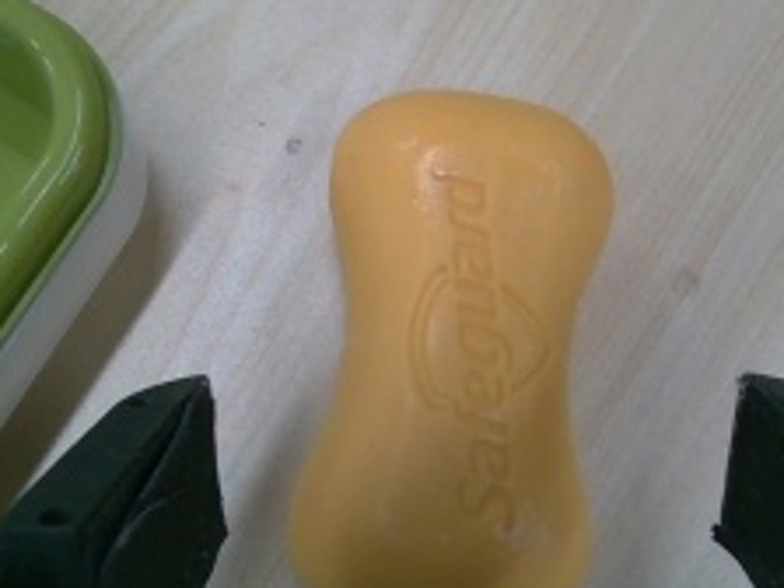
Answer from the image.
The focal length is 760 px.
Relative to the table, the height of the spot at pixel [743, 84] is 0 millimetres.
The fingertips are 37 millimetres off the table.
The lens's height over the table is 149 millimetres.
